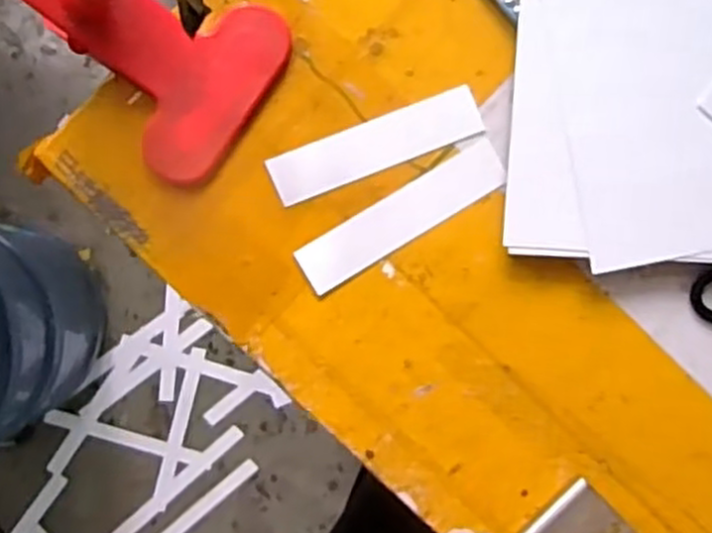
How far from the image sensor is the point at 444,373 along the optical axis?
299 mm

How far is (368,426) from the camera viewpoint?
29.7 cm

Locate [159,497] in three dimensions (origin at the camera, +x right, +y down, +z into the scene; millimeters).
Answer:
(-261, 308, 1007)

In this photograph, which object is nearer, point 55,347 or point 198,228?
point 198,228

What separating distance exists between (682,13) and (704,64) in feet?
0.07

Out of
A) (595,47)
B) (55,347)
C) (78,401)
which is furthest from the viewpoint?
(78,401)

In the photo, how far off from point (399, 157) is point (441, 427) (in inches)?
4.25

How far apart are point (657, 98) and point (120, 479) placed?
90.1 cm

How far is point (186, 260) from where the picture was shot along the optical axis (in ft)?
0.96

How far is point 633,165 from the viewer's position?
0.955 feet

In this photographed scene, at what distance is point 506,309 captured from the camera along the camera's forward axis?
30.1 centimetres

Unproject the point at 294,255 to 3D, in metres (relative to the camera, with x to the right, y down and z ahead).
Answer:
(-0.024, -0.004, 0.293)

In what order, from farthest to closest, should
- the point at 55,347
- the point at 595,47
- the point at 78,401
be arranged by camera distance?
the point at 78,401 → the point at 55,347 → the point at 595,47

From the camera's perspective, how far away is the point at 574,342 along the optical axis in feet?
0.99

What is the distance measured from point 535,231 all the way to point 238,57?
0.432 ft

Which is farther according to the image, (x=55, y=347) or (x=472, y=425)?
(x=55, y=347)

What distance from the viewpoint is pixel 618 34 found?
0.29 meters

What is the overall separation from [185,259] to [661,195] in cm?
18.5

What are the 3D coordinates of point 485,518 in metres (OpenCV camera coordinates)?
(0.051, 0.099, 0.299)

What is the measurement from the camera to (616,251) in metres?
0.29

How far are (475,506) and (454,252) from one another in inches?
3.97

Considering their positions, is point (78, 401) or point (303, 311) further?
point (78, 401)

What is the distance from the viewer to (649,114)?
0.29 m
